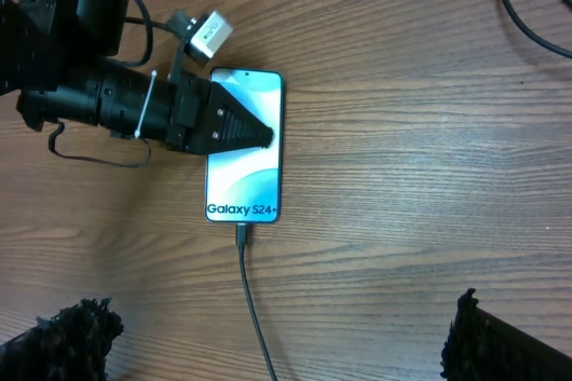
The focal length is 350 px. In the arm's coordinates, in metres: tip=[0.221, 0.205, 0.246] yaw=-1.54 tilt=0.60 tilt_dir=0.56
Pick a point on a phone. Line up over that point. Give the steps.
Phone: pixel (242, 171)
Spot straight below the gripper: (371, 248)
Offset right in the image ≈ -0.128 m
Offset up in the image ≈ 0.078 m
Image right, in the arm's axes = (cos(yaw), sin(yaw)) = (cos(-1.54), sin(-1.54)) = (0.031, -1.000)
Image up, in the arm's axes = (-sin(yaw), cos(yaw)) = (1.000, 0.031)
Move = offset right × image right + offset up × image up = -0.128 × (0.031, -1.000) + 0.078 × (1.000, 0.031) = (0.074, 0.130) m
Target = tip + move = (0.221, 0.205) + (0.074, 0.130) = (0.295, 0.335) m
Length of the move = √(0.074² + 0.130²) = 0.150 m
Lined up before the move (within 0.02 m)? 0.150 ≥ 0.02, so no
